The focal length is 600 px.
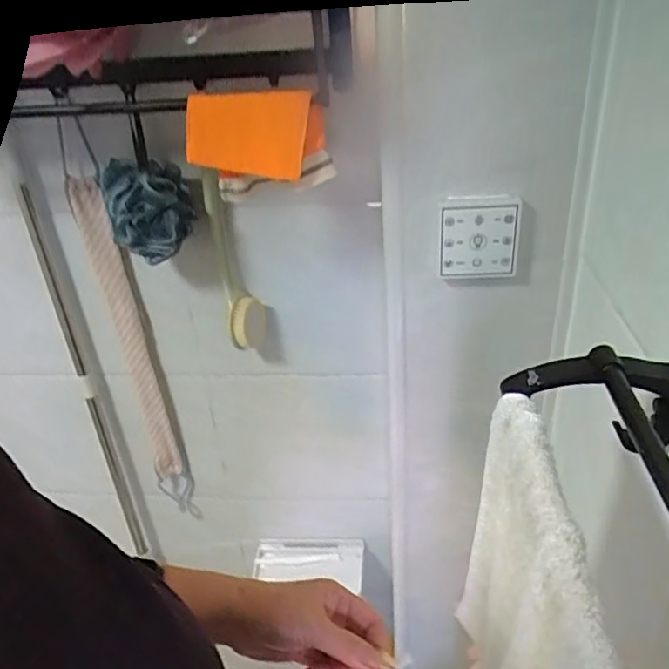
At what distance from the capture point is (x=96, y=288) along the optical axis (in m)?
0.93

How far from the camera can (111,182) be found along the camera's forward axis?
79.2 cm

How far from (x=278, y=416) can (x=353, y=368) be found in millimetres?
205

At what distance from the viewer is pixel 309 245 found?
0.89 metres

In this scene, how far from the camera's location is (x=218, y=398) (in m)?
1.04

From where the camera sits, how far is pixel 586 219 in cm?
63.1

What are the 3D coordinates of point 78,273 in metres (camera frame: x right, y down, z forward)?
(-0.391, -0.093, 0.924)

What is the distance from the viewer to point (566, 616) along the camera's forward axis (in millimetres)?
295

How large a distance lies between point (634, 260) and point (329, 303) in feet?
1.42

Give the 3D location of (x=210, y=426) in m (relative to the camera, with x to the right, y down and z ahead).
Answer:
(-0.222, 0.165, 1.081)

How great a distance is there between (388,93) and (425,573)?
2.145 feet

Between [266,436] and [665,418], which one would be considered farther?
[266,436]

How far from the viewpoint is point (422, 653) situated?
954 millimetres

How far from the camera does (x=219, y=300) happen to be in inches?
35.64

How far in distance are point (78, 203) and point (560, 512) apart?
779 mm

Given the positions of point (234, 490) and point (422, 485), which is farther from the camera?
point (234, 490)

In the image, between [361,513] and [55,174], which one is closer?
[55,174]

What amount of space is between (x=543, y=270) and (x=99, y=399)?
0.76 metres

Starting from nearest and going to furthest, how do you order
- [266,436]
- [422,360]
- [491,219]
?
[491,219] → [422,360] → [266,436]

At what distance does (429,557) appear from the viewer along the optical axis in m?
0.87

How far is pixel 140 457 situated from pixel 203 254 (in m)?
0.44

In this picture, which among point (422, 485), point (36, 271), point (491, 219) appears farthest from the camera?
point (36, 271)

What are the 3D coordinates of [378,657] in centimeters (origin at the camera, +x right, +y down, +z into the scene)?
(3.3, 24.3, 45.5)
